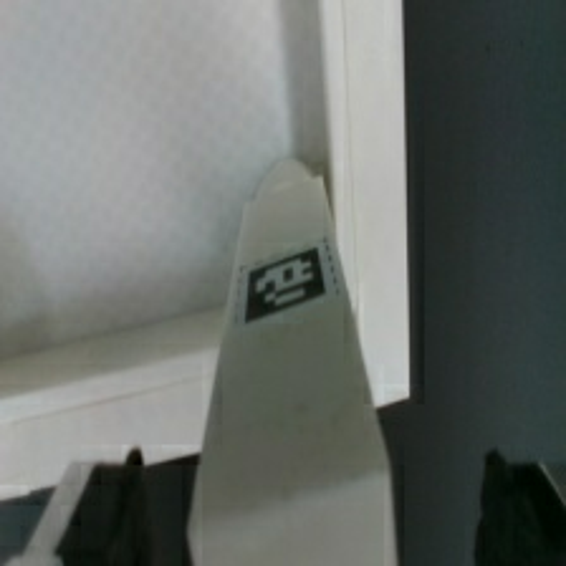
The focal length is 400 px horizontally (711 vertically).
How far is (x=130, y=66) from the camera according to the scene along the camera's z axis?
0.168 m

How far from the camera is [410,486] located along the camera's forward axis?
21.6cm

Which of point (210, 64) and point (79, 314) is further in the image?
point (79, 314)

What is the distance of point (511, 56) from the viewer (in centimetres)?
17.1

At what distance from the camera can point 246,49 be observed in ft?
0.549

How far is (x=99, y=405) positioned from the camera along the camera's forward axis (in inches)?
6.70

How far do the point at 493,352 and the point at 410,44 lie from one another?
0.097m

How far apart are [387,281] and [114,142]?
0.121m

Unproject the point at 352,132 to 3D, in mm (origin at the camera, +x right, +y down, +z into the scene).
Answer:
(25, -31, 150)

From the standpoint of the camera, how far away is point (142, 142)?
0.572ft

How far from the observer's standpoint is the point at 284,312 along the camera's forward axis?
95 millimetres

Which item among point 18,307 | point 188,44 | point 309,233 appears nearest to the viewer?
point 309,233

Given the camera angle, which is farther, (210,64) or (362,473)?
(210,64)

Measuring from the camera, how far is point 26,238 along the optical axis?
18.1 centimetres

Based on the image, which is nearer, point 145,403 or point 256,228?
point 256,228

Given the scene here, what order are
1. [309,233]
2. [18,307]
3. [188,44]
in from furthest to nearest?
[18,307] → [188,44] → [309,233]

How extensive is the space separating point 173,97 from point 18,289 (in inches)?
3.53

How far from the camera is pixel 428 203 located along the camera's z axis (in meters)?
0.184

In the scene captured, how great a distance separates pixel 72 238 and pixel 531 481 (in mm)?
182

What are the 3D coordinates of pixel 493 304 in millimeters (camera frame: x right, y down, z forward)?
(101, 7, 195)

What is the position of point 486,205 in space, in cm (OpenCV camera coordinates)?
(9.2, -1.9, 18.5)

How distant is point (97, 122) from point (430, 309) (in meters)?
0.160
